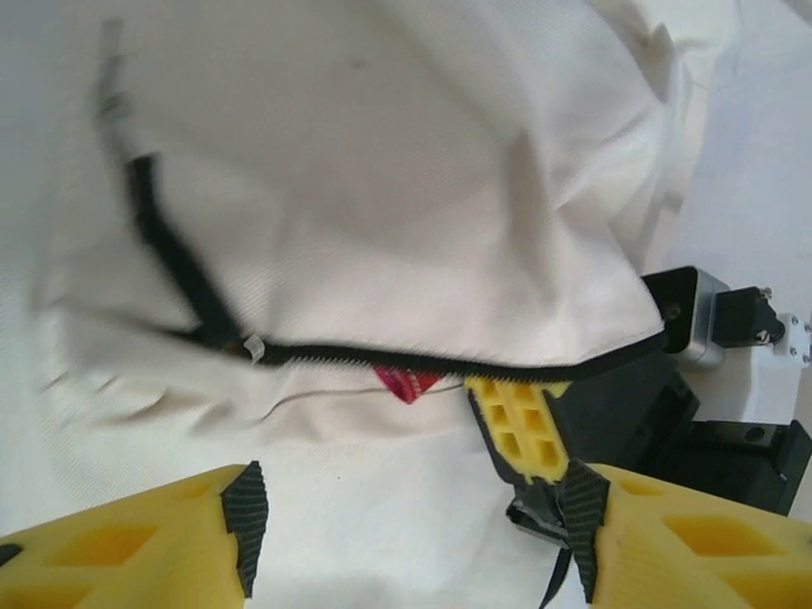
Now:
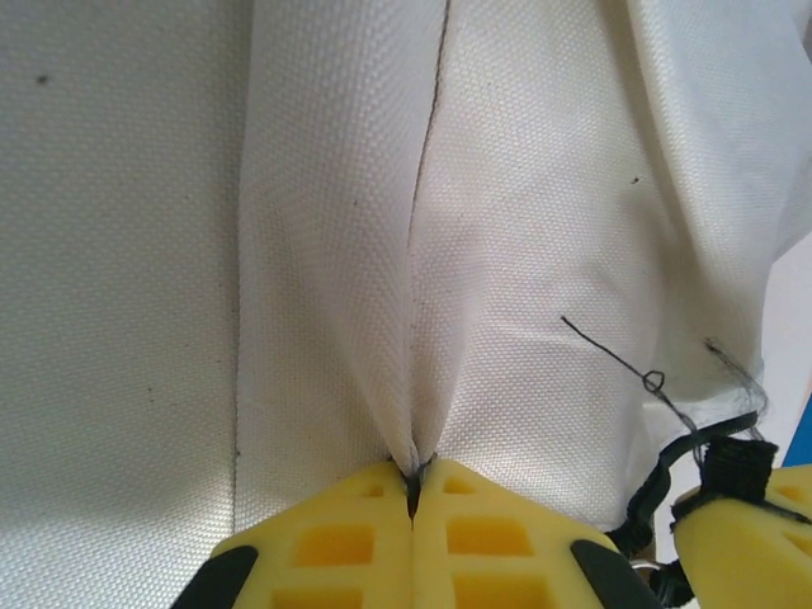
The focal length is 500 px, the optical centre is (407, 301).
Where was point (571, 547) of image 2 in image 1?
on the gripper
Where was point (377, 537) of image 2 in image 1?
on the gripper
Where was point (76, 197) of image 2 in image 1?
out of view
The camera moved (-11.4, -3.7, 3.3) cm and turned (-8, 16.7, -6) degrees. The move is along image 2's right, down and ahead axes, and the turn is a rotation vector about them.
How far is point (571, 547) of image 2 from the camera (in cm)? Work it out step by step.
Same point in image 1: it moves with the camera, so can't triangulate
Estimated depth ≈ 6.2 cm
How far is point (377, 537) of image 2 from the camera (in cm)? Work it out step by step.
Same point in image 1: it moves with the camera, so can't triangulate
Estimated depth ≈ 6.6 cm
